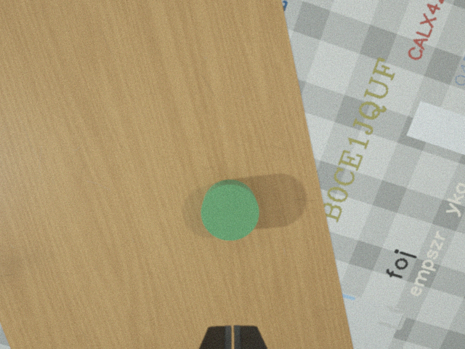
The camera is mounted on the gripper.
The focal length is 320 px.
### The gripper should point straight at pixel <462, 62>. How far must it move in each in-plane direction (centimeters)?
right by 18.8 cm, up by 10.4 cm

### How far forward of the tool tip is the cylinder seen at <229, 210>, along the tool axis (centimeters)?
15.8 cm

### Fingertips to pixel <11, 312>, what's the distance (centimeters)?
28.8 cm

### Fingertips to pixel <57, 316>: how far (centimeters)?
26.4 cm

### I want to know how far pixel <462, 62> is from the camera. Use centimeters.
25.6 cm

